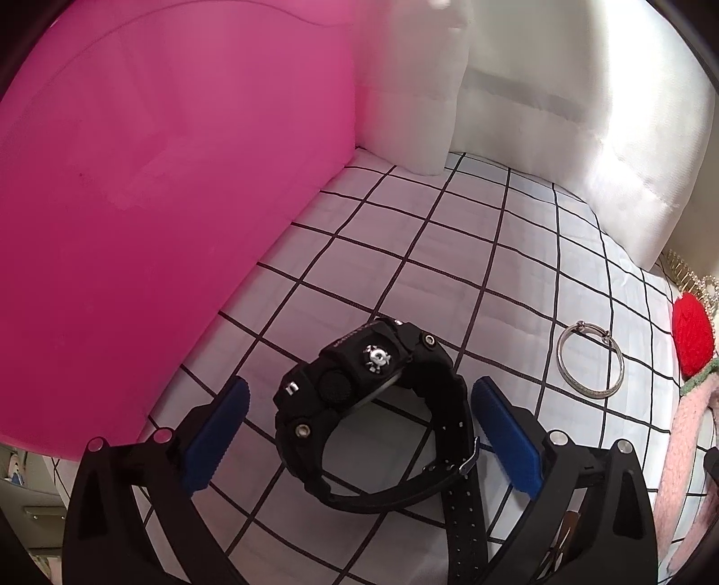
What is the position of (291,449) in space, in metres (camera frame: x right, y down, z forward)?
(-0.018, 0.039, 0.064)

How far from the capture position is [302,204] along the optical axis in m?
0.18

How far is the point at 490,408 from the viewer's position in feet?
0.29

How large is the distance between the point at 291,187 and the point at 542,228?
17.4cm

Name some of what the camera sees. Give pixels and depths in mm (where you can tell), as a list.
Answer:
- pink box (157, 202): 78 mm
- black watch (369, 405)
- silver bangle (589, 360)

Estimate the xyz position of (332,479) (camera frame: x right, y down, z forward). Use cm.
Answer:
(-1.1, 7.1, 9.4)

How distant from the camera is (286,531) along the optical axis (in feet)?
0.27

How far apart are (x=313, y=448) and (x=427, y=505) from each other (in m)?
0.06

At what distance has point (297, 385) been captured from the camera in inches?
2.65

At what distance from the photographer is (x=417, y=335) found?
3.45 inches

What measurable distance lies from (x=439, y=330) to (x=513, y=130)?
0.20m

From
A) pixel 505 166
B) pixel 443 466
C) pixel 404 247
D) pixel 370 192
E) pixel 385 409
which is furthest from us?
pixel 505 166

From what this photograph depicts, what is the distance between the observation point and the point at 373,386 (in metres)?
0.07

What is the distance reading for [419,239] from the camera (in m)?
0.16

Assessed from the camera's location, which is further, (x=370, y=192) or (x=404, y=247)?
(x=370, y=192)

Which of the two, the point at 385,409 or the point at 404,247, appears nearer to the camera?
the point at 385,409

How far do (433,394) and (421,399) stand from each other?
0.01 metres

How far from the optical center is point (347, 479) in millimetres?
94
